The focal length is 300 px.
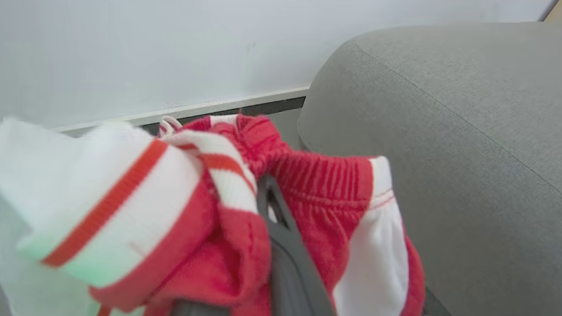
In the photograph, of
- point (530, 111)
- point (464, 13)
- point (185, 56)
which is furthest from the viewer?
point (464, 13)

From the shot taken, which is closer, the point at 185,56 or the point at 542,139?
the point at 542,139

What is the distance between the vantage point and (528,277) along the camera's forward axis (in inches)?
14.65

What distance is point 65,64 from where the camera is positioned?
0.505 m

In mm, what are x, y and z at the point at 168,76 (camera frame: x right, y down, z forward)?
(-243, -178, 640)

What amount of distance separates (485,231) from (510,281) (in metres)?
0.063

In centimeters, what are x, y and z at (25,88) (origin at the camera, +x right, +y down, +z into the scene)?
(-46.1, -12.7, 49.1)

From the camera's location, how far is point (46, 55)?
18.79 inches

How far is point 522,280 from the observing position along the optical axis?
0.377m

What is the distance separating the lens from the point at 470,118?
1.390ft

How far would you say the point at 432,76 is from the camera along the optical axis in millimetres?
469

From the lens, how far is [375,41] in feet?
1.768

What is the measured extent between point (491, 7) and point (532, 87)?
897 millimetres

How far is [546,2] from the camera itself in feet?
4.423

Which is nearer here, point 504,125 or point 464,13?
point 504,125

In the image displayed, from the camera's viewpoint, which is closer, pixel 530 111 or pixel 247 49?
pixel 530 111

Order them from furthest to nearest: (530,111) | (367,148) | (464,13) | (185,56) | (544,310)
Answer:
(464,13)
(185,56)
(367,148)
(530,111)
(544,310)

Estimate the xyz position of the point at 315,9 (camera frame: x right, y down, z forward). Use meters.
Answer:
(0.082, -0.354, 0.735)

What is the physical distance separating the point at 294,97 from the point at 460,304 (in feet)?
2.038

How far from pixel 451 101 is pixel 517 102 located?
3.24 inches

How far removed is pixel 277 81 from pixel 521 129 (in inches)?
21.72

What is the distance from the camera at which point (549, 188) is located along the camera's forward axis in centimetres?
36.4

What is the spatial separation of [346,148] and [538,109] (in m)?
0.261
